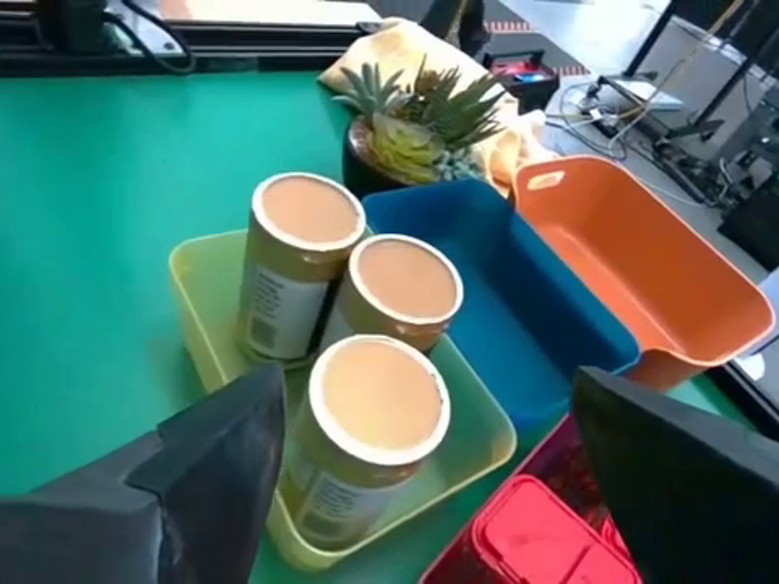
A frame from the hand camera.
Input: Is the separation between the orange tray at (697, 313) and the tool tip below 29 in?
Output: yes
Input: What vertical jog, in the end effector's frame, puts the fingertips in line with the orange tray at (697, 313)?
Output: 4.5 in down
